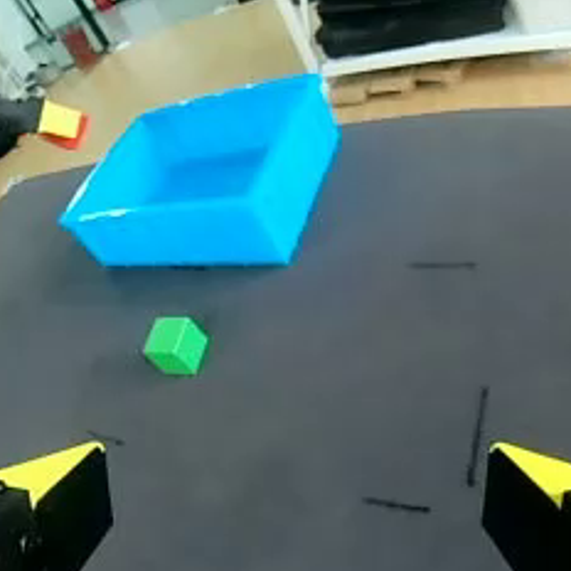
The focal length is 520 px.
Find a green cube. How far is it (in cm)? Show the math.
Pixel: (178, 345)
Edge pixels: (167, 372), (186, 316)
Apparent span = √((186 − 167)² + (372 − 316)²) = 59 px
Actual span ≈ 4.3 cm
Depth = focal length × actual span / apparent span = 520 × 4.3 / 59 = 37.9 cm
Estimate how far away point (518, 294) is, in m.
0.31
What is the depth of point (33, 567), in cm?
6.9
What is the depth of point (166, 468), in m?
0.32
